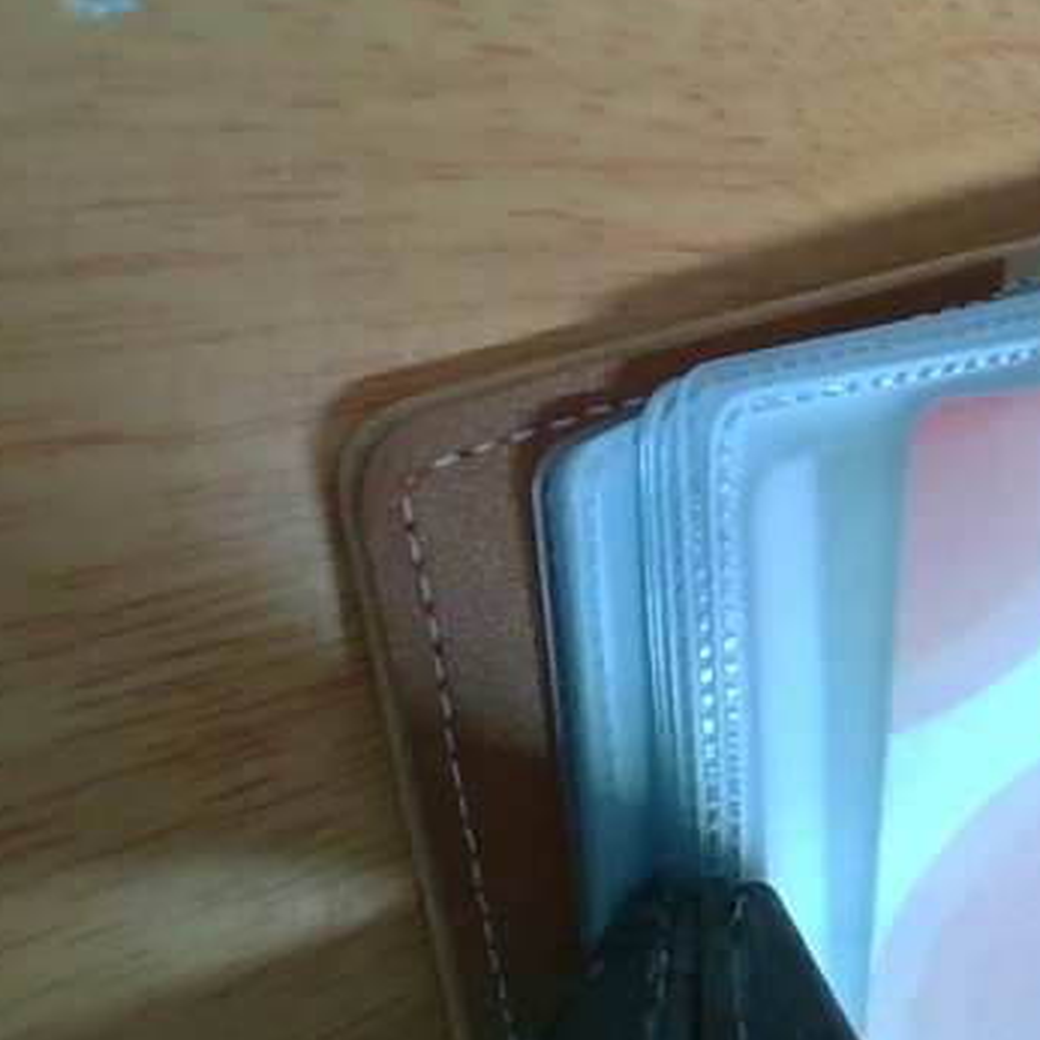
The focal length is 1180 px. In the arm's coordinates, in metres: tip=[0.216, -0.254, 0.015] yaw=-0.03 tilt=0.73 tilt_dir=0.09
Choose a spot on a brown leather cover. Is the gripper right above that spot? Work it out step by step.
Brown leather cover: at (446, 692)
Spot straight below the gripper: (635, 897)
Gap right in the picture: about -0.017 m
Gap up in the picture: about 0.028 m
Picture right, in the arm's axes = (cos(yaw), sin(yaw)) = (cos(-0.03), sin(-0.03)) = (1.000, -0.030)
Picture up, in the arm's axes = (-sin(yaw), cos(yaw)) = (0.030, 1.000)
Move = gap right * picture right + gap up * picture up = -0.017 * (1.000, -0.030) + 0.028 * (0.030, 1.000) = (-0.016, 0.029) m
Goal = tip + move = (0.216, -0.254) + (-0.016, 0.029) = (0.200, -0.225) m
Length of the move = sqrt((-0.016)^2 + 0.029^2) = 0.033 m
Lined up (within 0.02 m)? 0.033 >= 0.02, so no
